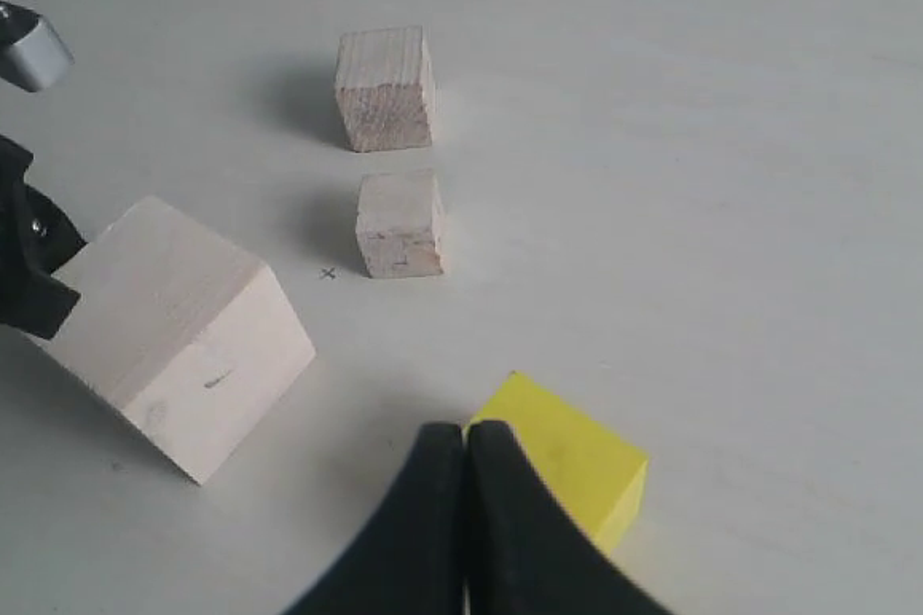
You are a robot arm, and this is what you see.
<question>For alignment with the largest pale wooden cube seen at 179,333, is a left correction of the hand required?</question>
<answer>yes</answer>
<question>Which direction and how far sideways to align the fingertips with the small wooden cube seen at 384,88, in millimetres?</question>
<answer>36 to the left</answer>
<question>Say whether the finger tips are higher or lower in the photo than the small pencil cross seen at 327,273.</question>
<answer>lower</answer>
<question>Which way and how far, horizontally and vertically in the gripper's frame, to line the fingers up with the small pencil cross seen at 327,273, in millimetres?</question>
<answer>66 to the left and 79 down</answer>
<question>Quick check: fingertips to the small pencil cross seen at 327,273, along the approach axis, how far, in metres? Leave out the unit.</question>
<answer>0.294</answer>
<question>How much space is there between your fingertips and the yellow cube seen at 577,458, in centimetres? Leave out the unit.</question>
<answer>17.1</answer>
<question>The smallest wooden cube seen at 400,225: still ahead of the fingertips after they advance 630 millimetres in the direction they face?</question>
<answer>no</answer>
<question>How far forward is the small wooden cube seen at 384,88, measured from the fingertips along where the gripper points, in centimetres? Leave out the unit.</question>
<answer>33.5</answer>
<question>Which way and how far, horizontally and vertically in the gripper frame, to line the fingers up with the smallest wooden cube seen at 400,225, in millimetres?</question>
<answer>25 to the left and 44 down</answer>
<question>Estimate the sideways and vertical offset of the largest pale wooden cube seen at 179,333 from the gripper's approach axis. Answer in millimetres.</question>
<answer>108 to the left and 62 down</answer>
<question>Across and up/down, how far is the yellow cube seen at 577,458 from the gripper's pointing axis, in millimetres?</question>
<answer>44 to the right and 90 down</answer>
